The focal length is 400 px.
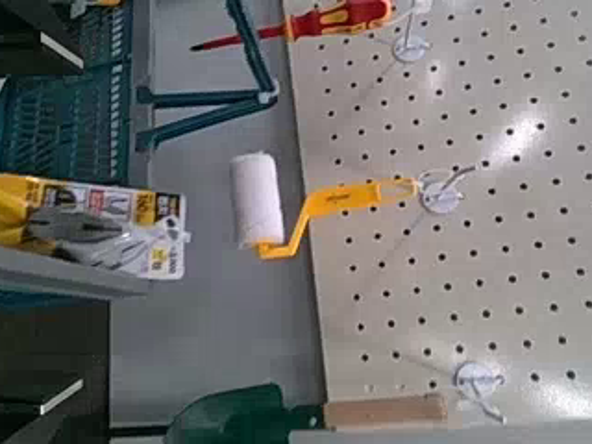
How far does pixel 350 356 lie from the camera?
39.0cm

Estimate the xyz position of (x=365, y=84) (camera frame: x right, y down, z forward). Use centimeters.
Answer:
(7.7, -15.4, 44.9)

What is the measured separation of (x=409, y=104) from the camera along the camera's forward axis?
1.425 feet

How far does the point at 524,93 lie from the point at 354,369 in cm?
32.7

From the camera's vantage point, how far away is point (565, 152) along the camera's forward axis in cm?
39.6

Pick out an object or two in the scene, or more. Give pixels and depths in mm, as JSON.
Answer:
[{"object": "crate", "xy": [61, 111], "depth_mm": 352}]

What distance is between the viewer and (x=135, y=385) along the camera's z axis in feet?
1.485

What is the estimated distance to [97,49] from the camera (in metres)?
0.363

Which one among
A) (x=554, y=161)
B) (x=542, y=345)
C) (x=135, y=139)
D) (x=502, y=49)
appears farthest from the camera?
(x=502, y=49)

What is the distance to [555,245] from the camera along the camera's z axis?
380 millimetres

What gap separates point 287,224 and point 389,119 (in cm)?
16.1

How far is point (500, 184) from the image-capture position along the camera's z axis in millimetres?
400

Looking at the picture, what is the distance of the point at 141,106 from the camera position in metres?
0.336

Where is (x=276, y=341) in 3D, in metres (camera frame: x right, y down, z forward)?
(-0.022, 0.131, 0.437)

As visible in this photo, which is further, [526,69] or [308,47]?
[308,47]

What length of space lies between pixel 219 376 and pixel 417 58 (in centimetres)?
41.3

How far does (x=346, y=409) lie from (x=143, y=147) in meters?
0.261

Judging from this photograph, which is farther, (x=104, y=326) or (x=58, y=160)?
(x=104, y=326)
